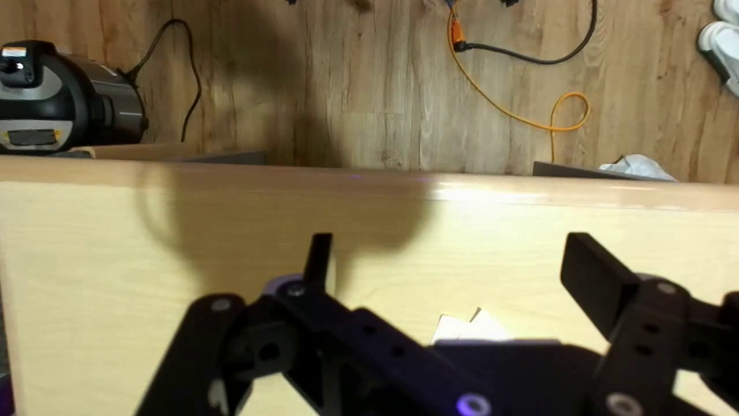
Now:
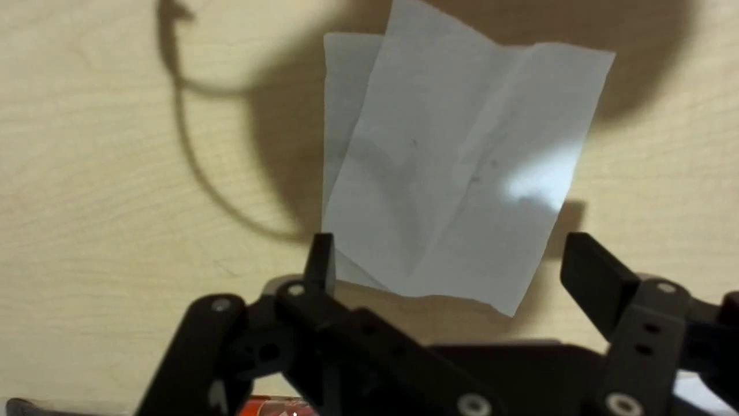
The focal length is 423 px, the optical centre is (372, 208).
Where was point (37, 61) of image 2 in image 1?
hidden
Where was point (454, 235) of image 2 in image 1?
out of view
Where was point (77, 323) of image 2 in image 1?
out of view
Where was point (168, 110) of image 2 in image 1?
hidden
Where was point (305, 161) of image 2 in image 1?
hidden
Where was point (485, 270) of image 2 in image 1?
out of view
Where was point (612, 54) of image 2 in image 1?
hidden
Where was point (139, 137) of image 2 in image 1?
hidden
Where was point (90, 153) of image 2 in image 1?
hidden
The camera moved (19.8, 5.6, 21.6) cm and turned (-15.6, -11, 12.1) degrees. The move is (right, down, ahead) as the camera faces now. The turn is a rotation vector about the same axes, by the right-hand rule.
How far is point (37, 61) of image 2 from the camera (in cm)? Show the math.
Match in image 1: hidden, so can't triangulate
Depth ≈ 25.6 cm
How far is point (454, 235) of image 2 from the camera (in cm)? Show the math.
Match in image 1: out of view, so can't triangulate
Depth ≈ 25.8 cm
